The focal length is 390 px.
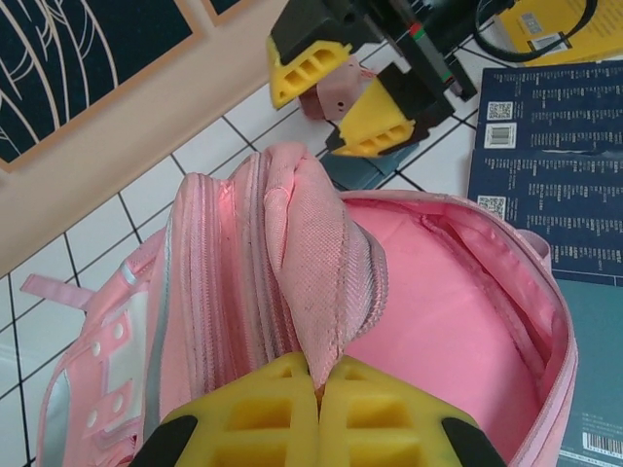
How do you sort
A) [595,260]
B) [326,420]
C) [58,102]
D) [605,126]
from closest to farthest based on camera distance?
[326,420] → [595,260] → [605,126] → [58,102]

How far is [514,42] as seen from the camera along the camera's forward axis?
18.47 inches

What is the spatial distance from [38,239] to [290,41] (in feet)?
1.841

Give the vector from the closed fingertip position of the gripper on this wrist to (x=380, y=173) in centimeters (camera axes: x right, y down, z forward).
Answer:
(7.8, -10.4, 34.2)

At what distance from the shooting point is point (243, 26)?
57.2cm

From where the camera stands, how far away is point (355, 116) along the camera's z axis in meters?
0.275

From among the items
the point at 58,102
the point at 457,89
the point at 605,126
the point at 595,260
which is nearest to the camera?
the point at 457,89

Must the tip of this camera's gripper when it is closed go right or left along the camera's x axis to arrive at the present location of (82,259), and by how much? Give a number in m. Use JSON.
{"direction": "left", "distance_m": 0.320}

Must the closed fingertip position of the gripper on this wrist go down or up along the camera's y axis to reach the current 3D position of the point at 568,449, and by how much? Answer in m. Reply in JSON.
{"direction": "down", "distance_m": 0.112}

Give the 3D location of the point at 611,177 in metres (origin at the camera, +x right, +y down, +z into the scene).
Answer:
(0.269, -0.052, 0.340)

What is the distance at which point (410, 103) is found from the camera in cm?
24.7

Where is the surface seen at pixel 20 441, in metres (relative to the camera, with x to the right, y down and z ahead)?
(-0.311, 0.221, 0.411)

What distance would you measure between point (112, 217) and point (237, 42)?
1.056 ft

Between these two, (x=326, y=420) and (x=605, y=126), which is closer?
(x=326, y=420)

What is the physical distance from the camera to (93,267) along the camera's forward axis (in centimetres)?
52.0

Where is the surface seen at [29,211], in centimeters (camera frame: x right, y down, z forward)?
(-41.2, -3.6, 56.0)

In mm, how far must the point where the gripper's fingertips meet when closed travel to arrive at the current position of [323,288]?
25

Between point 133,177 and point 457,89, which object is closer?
point 457,89

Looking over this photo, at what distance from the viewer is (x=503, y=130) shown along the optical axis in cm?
40.8

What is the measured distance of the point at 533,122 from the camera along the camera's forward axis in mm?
400

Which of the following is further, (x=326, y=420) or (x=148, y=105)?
(x=148, y=105)

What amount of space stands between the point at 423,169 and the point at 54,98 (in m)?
0.477

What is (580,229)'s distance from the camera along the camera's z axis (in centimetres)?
33.1

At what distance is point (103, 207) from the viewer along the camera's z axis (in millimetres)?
582

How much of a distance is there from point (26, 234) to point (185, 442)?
0.660 meters

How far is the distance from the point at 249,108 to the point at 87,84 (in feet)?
0.726

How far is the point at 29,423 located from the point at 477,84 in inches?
25.60
